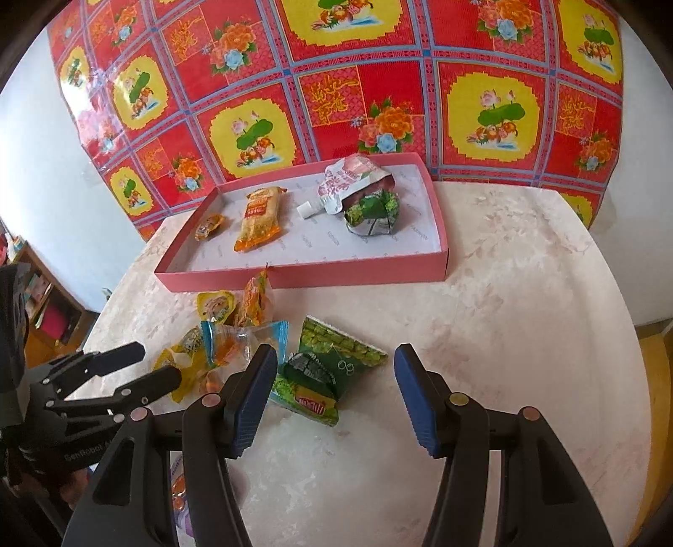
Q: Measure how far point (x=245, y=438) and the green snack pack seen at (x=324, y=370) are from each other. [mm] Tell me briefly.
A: Somewhere around 65 millimetres.
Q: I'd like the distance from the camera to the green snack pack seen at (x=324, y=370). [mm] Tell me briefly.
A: Depth: 130 millimetres.
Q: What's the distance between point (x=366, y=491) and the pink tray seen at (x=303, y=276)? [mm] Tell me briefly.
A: Roughly 154 millimetres.
